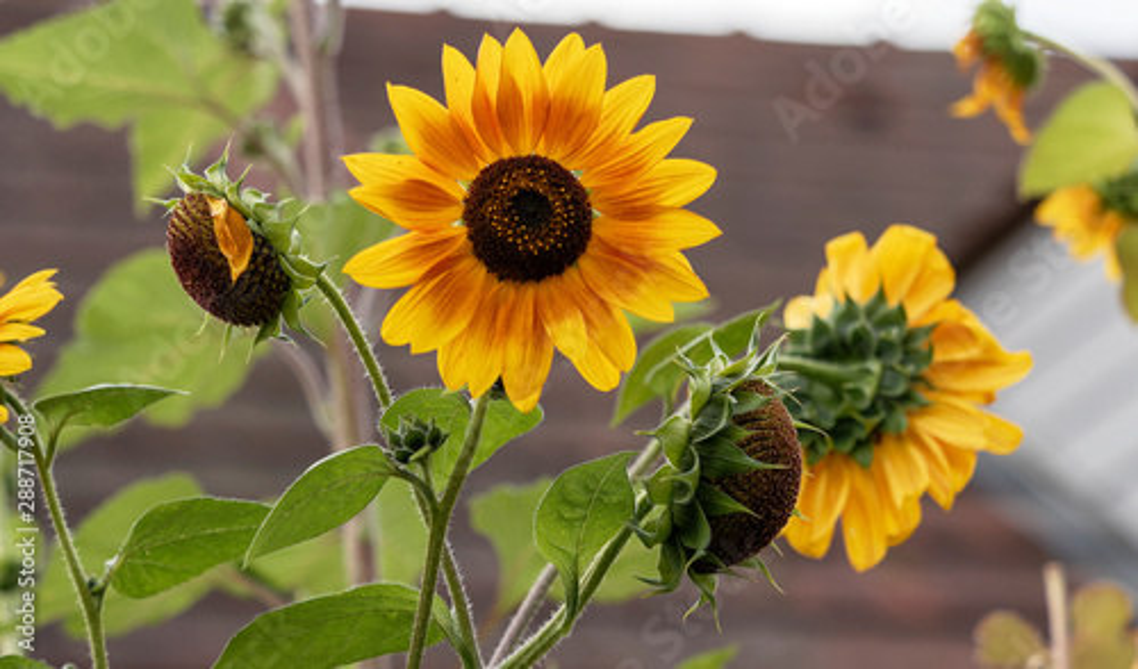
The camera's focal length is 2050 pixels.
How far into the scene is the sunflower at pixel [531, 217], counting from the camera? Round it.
Roughly 69 centimetres
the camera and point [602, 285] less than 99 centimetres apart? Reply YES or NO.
YES
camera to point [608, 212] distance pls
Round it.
Roughly 69 centimetres
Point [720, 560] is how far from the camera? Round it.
Roughly 65 centimetres
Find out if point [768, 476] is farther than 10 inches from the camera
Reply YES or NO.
YES
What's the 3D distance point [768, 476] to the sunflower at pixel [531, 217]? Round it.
Roughly 12 centimetres
